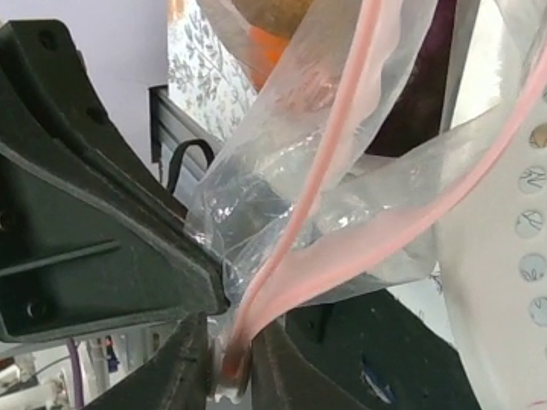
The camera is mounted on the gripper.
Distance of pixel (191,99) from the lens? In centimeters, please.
61.1 cm.

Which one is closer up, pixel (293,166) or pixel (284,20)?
Pixel (293,166).

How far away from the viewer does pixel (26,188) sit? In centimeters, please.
17.4 cm.

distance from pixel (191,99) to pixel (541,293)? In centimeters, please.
49.2 cm.

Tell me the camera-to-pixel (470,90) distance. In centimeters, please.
15.1 cm.

